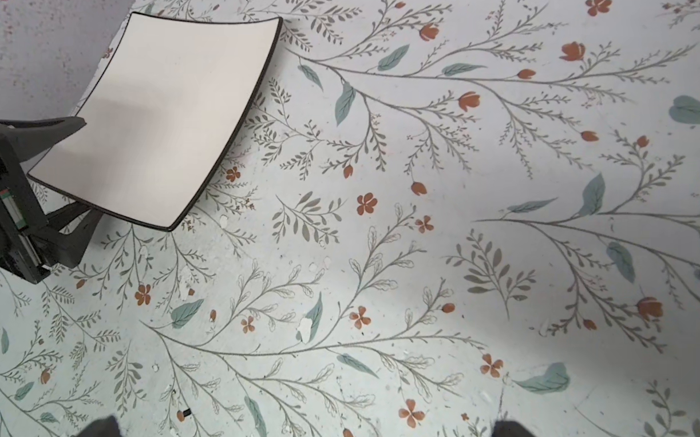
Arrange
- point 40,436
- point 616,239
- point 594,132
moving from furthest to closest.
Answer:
point 40,436 → point 594,132 → point 616,239

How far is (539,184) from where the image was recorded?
26.9 centimetres

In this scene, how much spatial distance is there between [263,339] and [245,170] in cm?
13.9

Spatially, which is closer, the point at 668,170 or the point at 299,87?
the point at 668,170

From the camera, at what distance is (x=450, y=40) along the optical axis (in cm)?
32.6

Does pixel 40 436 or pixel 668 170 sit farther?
pixel 40 436

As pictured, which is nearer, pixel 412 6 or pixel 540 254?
pixel 540 254

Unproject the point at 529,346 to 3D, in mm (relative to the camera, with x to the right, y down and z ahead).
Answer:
(103, 71, 237)

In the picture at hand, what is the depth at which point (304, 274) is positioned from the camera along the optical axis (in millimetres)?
287

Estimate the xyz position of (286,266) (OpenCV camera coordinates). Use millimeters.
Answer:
(-51, 35, 293)

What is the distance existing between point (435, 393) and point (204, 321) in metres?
0.18

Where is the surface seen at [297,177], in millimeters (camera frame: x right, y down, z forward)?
(-46, -32, 318)

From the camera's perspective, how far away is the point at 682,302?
0.23 m

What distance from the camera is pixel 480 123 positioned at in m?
0.29

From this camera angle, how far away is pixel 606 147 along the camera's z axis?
0.27m

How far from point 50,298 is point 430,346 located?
1.165 feet

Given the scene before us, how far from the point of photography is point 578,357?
0.755 feet

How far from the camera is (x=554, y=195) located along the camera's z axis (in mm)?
264

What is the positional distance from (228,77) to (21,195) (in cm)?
19.6

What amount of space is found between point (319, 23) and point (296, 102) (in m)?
0.08

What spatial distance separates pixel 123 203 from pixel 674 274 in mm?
413

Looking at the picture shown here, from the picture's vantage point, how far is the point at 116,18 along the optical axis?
0.54m

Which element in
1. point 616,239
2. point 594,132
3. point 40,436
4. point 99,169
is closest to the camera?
point 616,239
